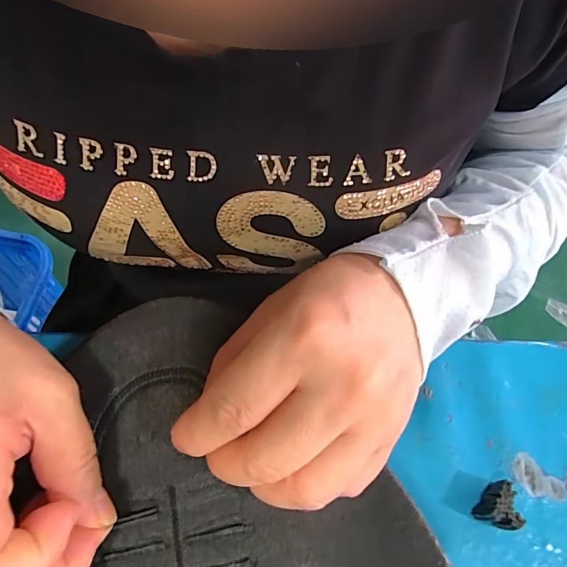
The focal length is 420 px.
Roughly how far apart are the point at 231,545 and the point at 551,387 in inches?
8.57

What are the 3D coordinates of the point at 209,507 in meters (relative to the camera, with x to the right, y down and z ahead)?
(-0.032, 0.098, 0.178)

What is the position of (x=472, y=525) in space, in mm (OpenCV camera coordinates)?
(105, 134, 227)

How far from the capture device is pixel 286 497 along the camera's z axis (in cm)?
15.4

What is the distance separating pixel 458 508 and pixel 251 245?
186mm

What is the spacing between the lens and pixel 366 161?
195 millimetres

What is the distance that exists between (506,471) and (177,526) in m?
0.18

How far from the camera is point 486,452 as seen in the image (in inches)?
9.55

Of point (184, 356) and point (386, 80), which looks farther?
point (184, 356)

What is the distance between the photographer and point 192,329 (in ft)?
0.72

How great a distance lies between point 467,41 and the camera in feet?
0.58

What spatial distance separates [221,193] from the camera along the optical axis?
204 millimetres

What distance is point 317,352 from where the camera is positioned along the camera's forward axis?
14.6 centimetres

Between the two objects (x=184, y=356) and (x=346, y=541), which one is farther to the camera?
(x=184, y=356)

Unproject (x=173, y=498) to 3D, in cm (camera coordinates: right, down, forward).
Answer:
(-4.8, 9.4, 17.9)

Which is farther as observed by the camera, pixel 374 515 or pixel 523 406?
pixel 523 406

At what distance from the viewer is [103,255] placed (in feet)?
0.77

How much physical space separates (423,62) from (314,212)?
0.253ft

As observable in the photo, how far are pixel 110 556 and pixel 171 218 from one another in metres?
0.15

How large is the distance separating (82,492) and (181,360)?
7.2 centimetres

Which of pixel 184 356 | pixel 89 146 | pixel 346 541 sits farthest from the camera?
pixel 184 356

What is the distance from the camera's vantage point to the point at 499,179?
0.24 m

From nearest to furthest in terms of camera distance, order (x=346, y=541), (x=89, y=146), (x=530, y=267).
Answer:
(x=346, y=541) < (x=89, y=146) < (x=530, y=267)
